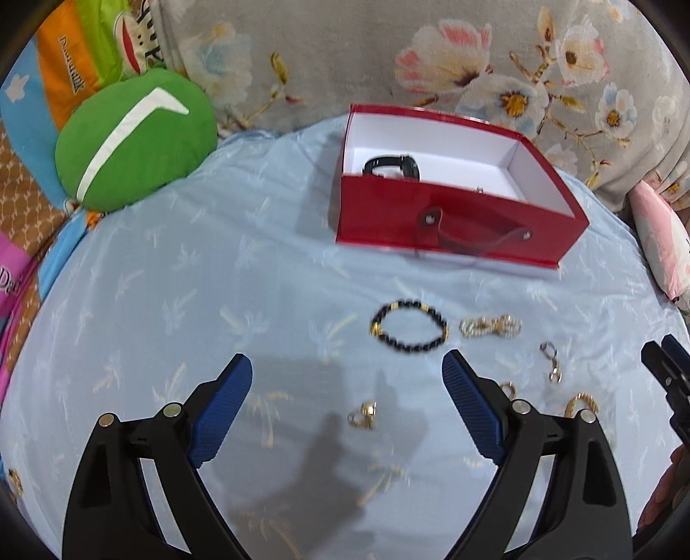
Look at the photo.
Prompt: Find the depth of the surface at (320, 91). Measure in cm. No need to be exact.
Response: approx. 42 cm

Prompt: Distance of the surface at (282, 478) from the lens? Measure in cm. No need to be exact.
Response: approx. 15 cm

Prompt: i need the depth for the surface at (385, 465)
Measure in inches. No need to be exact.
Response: approx. 6 in

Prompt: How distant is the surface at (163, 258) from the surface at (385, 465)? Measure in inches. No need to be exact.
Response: approx. 13 in

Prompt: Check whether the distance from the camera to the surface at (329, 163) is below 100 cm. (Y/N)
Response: Y

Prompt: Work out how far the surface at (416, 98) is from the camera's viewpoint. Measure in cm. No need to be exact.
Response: approx. 42 cm

